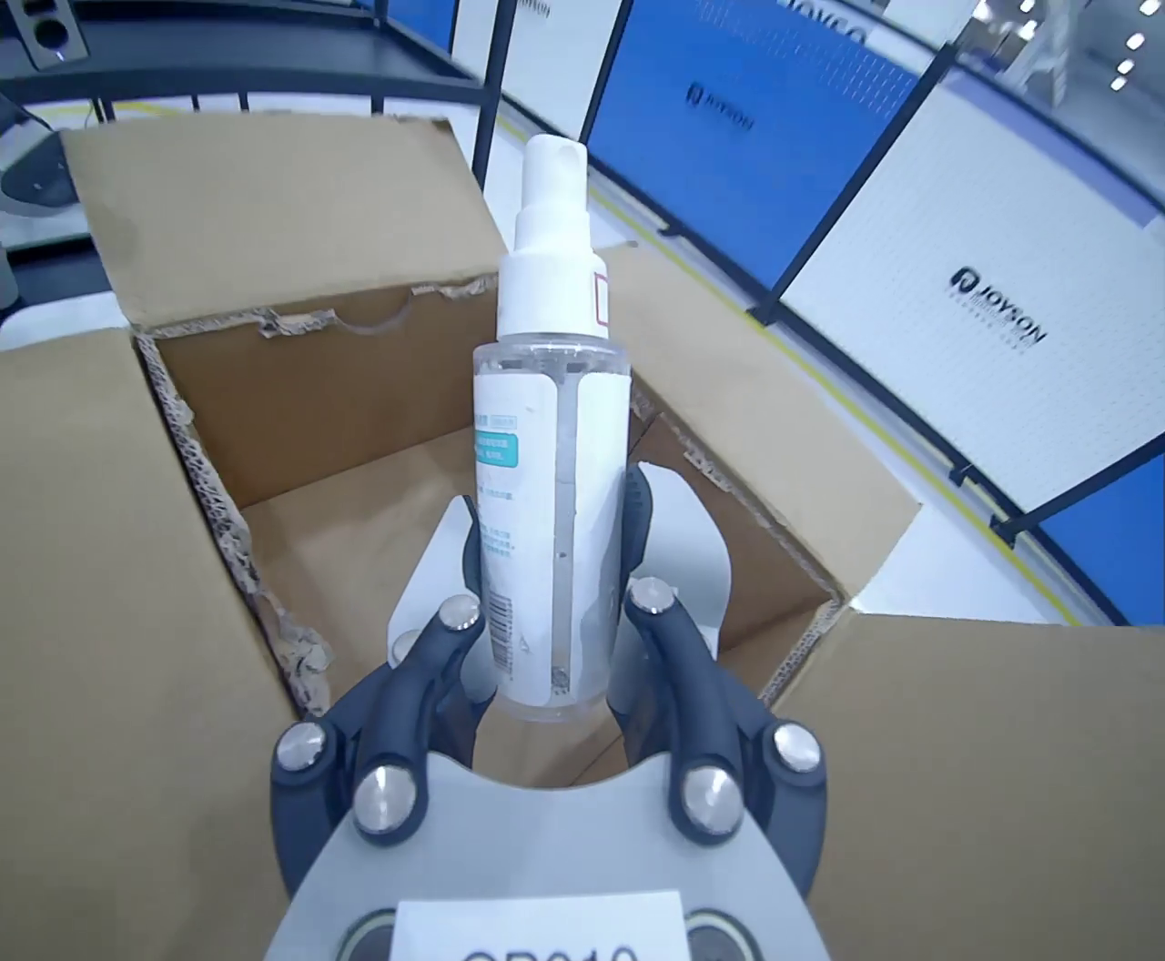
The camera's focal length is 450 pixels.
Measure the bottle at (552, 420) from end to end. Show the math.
Physical size ≈ 14.0 cm
Edge pixels: (552, 136), (552, 720)
Apparent size = 720 - 136 = 584 px
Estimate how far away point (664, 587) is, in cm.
8.6
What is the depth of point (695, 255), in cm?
236.3
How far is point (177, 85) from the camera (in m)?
0.396
